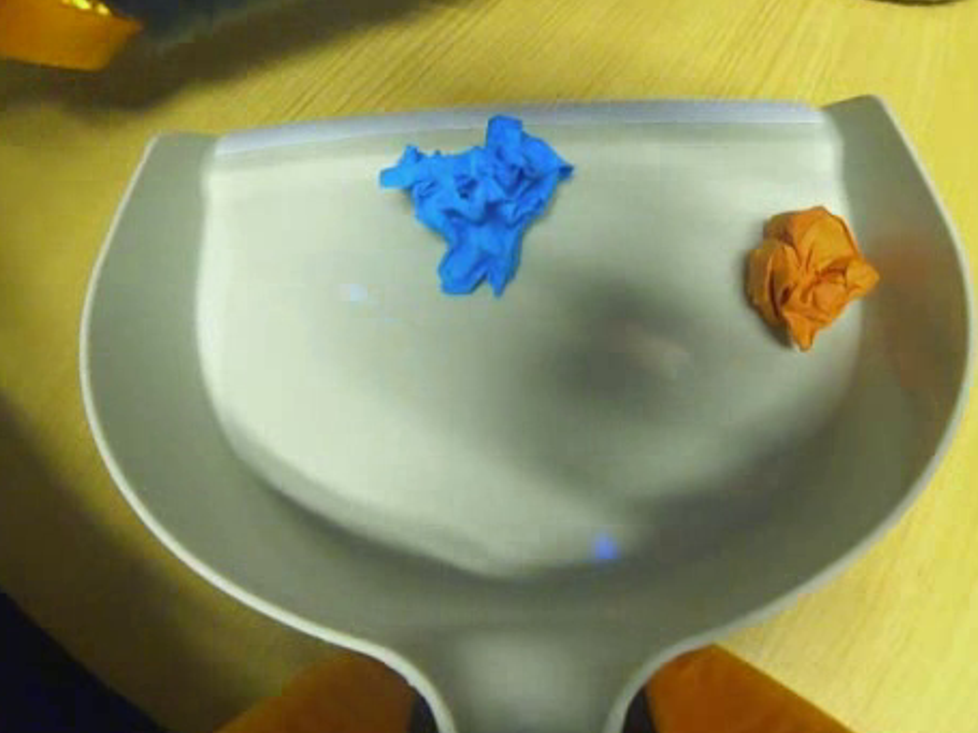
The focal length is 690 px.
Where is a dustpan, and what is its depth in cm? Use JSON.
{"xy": [523, 387], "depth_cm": 16.9}
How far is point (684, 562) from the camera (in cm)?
14.1
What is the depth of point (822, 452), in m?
0.147
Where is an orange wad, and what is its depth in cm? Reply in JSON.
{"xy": [811, 271], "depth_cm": 16.2}
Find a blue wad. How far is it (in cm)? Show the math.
Pixel: (480, 198)
Endpoints: (433, 231), (562, 158)
Size in the image = √((562 − 433)² + (231 − 158)²) = 148 px
Physical size ≈ 4.0 cm
Depth = focal length × physical size ÷ size in the image = 690 × 4.0 ÷ 148 = 18.6 cm
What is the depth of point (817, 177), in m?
0.176
